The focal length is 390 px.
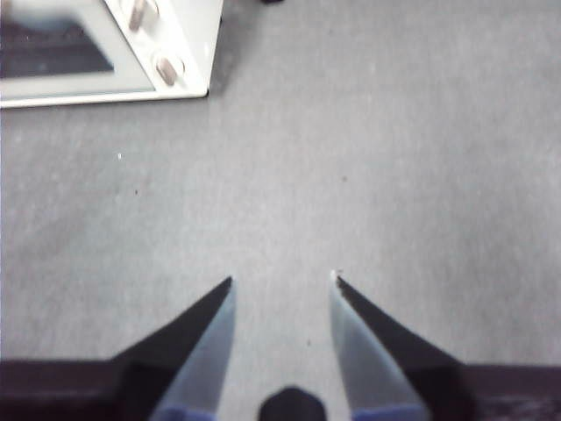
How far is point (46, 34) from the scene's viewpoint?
426 mm

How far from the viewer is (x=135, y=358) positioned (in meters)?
0.078

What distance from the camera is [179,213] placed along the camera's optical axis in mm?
452

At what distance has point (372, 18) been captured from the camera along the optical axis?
1.841ft

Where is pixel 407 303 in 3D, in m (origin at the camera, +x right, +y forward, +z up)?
(0.114, 0.378, -0.090)

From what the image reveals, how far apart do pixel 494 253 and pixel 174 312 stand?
0.323m

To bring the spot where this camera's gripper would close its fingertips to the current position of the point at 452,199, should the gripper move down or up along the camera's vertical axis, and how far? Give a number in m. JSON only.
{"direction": "up", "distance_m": 0.040}

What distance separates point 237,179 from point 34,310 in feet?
0.838

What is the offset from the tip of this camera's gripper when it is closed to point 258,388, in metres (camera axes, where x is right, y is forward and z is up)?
(-0.028, 0.236, -0.133)

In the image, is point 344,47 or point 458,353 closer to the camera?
point 458,353

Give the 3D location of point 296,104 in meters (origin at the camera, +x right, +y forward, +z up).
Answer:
(0.012, 0.506, 0.134)

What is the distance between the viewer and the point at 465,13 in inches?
21.43

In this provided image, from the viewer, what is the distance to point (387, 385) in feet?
0.272

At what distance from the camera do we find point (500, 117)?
46.1 centimetres

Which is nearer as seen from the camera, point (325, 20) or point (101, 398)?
point (101, 398)

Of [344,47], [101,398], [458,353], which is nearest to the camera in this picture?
[101,398]

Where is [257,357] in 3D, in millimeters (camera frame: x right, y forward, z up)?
(-28, 372, -139)

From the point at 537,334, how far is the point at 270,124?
0.358 m

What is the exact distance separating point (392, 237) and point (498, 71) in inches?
10.42

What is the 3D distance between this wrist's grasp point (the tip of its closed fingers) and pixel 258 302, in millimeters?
281

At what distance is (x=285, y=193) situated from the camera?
449 mm

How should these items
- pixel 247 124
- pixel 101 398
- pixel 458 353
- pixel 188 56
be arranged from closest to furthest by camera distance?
pixel 101 398 → pixel 458 353 → pixel 188 56 → pixel 247 124

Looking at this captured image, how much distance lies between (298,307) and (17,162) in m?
0.410

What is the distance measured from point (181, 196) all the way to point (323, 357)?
23.9 centimetres

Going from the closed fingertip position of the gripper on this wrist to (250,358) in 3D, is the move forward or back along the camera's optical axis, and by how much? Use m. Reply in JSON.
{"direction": "forward", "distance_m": 0.249}

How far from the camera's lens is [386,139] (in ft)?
1.531

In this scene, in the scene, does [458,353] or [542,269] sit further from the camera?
[542,269]
